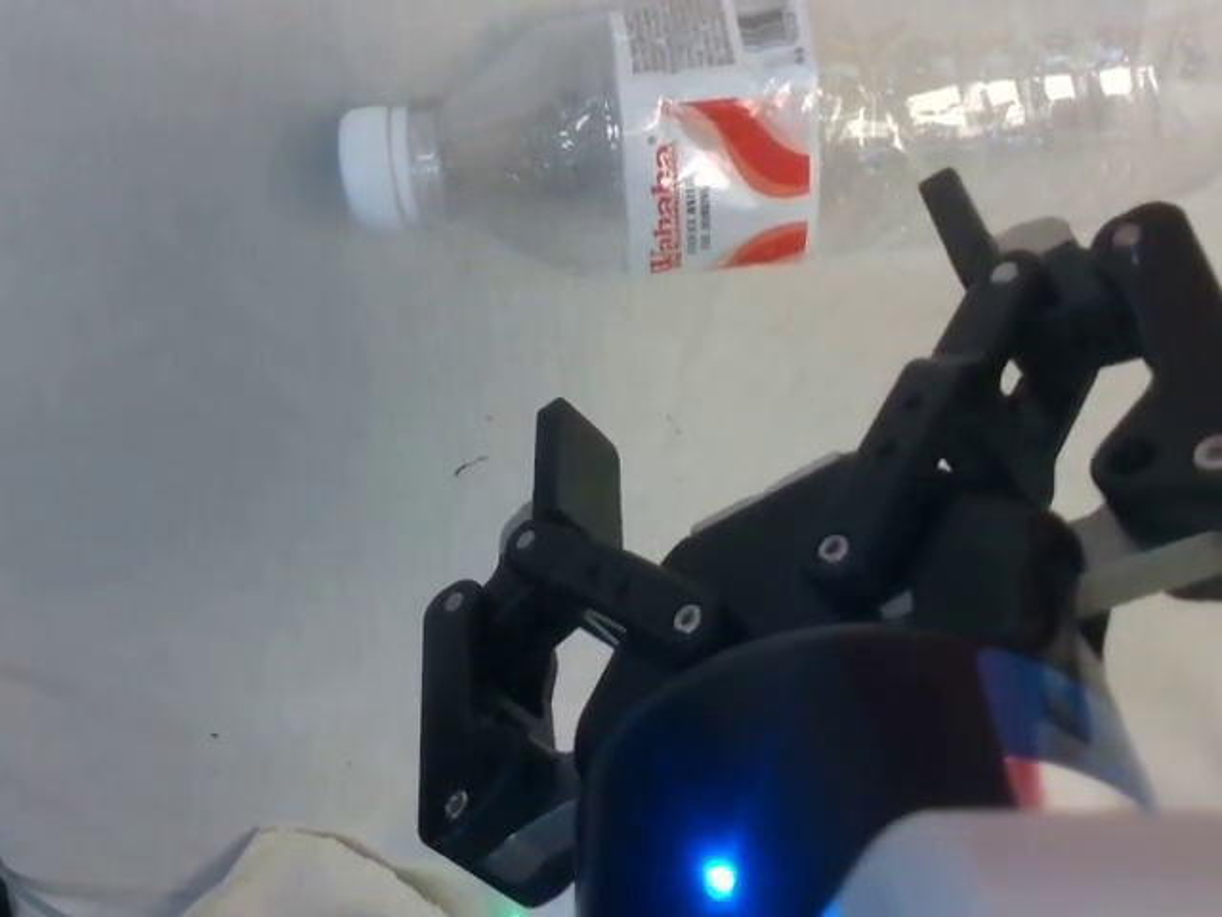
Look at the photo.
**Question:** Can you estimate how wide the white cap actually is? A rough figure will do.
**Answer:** 0.02 m.

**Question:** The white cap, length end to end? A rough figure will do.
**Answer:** 0.03 m.

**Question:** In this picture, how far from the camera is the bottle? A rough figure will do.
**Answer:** 0.28 m.

